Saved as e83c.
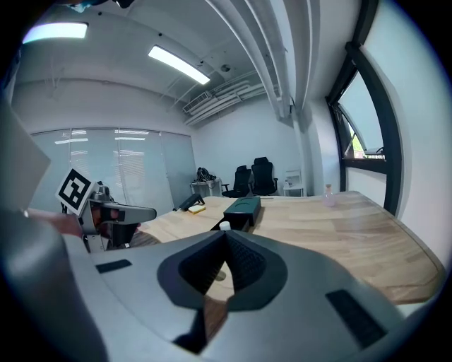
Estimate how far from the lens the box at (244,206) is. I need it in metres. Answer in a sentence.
It's about 0.55 metres away.
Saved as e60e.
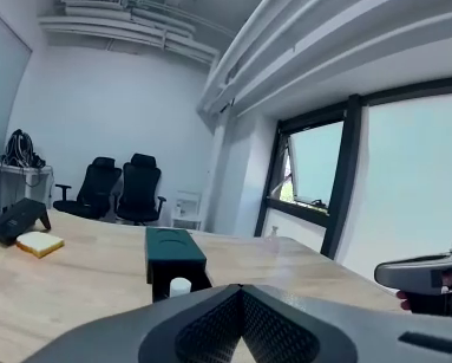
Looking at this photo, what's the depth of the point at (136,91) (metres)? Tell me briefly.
Around 2.39 metres.
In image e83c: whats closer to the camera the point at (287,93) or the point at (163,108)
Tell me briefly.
The point at (287,93), by the look of it.
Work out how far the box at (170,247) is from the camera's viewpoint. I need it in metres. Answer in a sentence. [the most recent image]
The camera is 0.48 metres from the box at (170,247).
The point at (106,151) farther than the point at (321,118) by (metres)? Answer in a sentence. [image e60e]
I'd say 0.92 metres.
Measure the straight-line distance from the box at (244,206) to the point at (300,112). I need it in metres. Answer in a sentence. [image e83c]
They're about 2.52 metres apart.
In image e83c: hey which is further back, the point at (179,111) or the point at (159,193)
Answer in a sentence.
I'd go with the point at (179,111).
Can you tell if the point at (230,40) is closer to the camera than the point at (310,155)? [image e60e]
No
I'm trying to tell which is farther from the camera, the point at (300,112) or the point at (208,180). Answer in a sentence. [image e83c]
The farther one is the point at (208,180).
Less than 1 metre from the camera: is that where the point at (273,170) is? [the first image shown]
No
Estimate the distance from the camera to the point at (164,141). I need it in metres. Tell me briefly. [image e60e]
About 2.58 metres.
